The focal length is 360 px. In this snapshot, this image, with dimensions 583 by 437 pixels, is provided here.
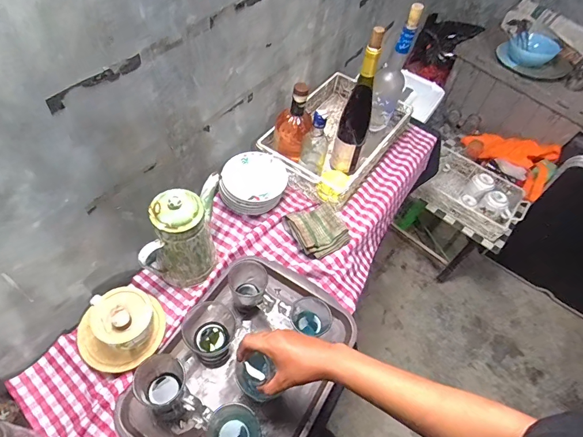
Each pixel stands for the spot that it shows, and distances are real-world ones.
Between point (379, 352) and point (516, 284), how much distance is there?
2.600 feet

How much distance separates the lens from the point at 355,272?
84.4cm

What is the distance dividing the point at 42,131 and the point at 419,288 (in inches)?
63.78

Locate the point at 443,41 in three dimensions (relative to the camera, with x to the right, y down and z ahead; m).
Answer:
(0.680, -0.795, 1.689)

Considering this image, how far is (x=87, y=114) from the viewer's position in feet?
1.599

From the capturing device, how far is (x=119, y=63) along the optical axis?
49.1 cm

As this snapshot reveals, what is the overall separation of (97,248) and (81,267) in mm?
43

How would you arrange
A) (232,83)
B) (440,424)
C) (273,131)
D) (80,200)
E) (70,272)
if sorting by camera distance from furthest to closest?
(273,131)
(232,83)
(70,272)
(80,200)
(440,424)

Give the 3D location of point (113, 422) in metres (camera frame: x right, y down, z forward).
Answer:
(-0.305, 0.349, 0.596)

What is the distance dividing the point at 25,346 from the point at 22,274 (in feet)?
0.583

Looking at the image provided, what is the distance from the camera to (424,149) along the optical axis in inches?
42.24

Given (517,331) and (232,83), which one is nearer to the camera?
(232,83)

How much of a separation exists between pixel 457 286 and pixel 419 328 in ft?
0.963

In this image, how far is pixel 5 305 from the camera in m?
0.536

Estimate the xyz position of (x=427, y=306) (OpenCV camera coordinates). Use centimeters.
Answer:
(61.4, 40.3, 167.7)

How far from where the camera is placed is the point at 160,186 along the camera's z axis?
707 millimetres

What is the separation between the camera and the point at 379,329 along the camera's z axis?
157.3cm

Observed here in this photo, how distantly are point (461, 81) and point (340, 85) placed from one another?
0.807 metres

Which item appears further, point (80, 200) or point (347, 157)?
point (347, 157)

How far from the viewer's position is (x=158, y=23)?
1.693ft

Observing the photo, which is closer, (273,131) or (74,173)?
(74,173)

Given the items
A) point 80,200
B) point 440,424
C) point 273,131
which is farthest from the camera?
point 273,131

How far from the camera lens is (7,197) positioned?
0.451 metres
